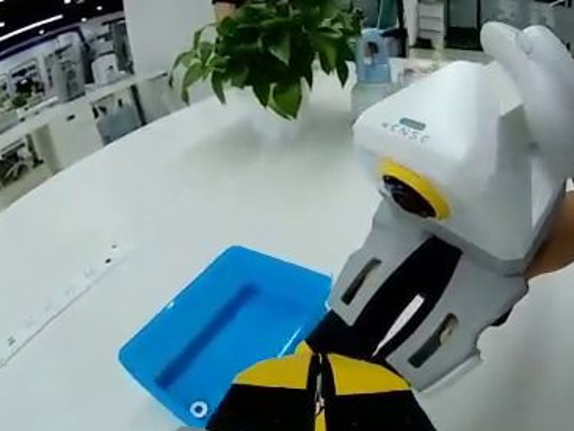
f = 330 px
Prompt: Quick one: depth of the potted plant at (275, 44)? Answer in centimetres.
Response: Looks like 51.9 cm.

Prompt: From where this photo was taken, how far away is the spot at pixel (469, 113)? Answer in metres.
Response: Roughly 0.083 m from the viewpoint.

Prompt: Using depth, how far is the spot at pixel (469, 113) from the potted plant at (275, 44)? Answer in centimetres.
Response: Close to 51.5 cm.

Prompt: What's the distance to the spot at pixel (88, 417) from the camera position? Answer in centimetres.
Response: It's 23.7 cm away.

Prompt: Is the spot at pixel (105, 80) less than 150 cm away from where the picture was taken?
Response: No

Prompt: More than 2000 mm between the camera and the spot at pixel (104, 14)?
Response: Yes

